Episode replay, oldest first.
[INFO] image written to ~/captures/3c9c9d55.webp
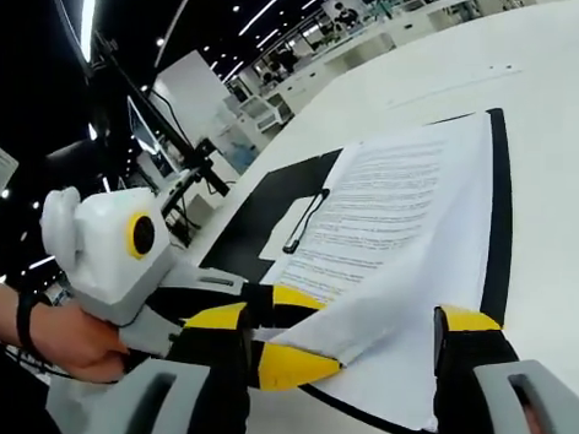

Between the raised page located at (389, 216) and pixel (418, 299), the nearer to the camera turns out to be pixel (418, 299).
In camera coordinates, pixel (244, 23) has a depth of 442.3 centimetres.
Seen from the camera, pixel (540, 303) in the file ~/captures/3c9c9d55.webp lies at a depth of 8.6 centimetres.
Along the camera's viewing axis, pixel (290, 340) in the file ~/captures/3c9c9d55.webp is 14.7 centimetres out.
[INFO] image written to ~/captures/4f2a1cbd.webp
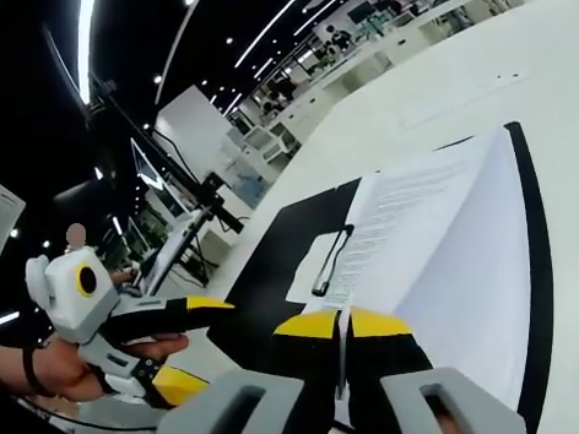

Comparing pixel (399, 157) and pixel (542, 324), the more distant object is pixel (399, 157).
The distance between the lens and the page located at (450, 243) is 17.5 centimetres.
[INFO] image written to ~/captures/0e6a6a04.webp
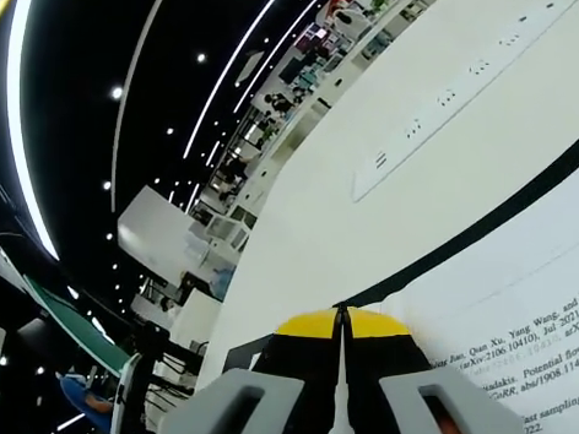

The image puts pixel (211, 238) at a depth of 341.0 centimetres.
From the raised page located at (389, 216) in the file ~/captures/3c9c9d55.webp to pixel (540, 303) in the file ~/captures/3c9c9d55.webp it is 14.5 centimetres.
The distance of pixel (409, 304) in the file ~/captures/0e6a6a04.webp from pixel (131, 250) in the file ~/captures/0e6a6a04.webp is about 522.8 centimetres.
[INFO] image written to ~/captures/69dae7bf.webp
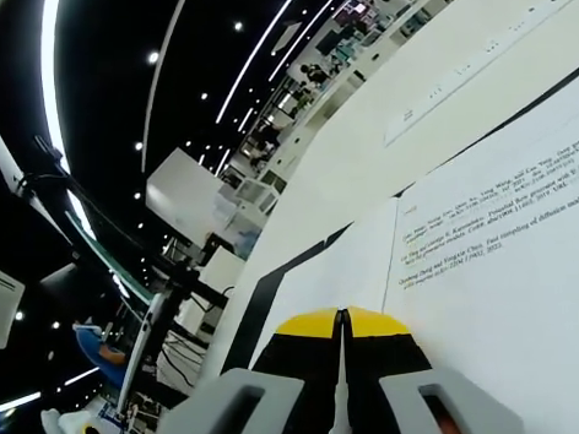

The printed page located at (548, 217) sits 6.3 centimetres from the camera.
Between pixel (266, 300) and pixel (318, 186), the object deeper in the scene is pixel (318, 186).
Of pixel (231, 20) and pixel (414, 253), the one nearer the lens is pixel (414, 253).
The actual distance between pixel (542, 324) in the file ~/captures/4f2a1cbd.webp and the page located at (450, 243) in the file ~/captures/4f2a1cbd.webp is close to 10.2 centimetres.
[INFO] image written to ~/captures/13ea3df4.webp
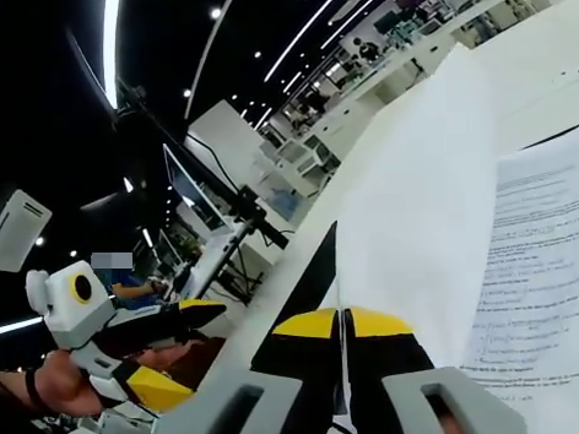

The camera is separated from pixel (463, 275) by 17.7 centimetres.
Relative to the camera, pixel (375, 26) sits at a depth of 417.8 centimetres.
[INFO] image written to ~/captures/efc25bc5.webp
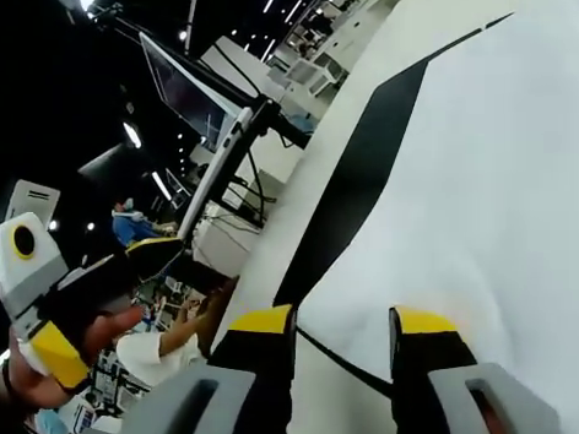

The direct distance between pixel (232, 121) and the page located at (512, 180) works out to 38.8 centimetres.
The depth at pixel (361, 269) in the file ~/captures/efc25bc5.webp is 16.2 centimetres.
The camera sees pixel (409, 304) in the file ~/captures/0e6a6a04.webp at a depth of 9.9 centimetres.
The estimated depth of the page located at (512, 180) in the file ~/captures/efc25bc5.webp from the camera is 8.5 centimetres.
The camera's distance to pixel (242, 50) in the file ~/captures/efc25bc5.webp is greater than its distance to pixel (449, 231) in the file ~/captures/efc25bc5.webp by 397.5 centimetres.
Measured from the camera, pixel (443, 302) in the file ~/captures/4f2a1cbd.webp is 14.8 centimetres away.
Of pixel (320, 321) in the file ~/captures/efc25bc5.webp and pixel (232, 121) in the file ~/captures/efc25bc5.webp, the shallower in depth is pixel (320, 321) in the file ~/captures/efc25bc5.webp.
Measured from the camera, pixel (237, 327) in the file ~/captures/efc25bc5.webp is 9.3 centimetres away.
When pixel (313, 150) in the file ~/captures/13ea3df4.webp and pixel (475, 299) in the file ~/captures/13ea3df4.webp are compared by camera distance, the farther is pixel (313, 150) in the file ~/captures/13ea3df4.webp.
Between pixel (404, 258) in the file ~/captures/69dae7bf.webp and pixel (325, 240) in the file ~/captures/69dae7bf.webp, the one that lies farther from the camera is pixel (325, 240) in the file ~/captures/69dae7bf.webp.
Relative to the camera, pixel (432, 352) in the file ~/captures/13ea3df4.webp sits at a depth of 15.3 centimetres.
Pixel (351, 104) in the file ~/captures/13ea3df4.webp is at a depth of 246.5 centimetres.
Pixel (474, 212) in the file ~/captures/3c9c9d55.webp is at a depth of 15.0 centimetres.
